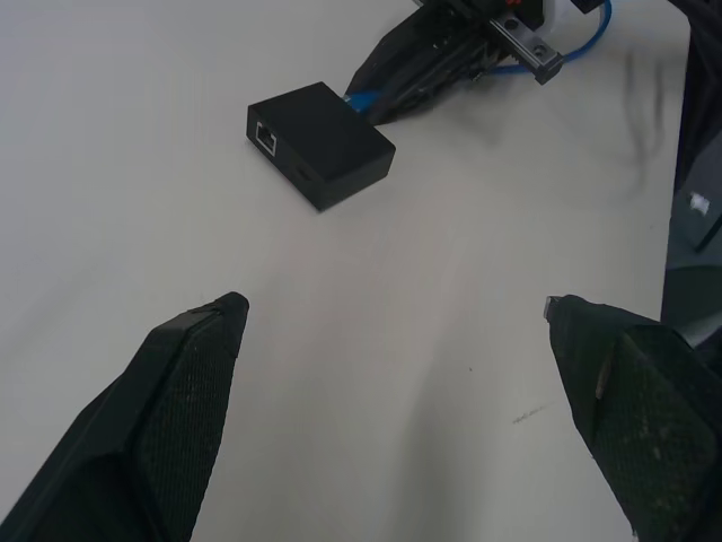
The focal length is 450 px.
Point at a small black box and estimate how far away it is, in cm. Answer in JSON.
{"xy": [307, 130], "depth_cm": 19.5}
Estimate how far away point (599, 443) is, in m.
0.08
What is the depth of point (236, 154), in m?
0.20
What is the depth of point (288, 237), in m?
0.19
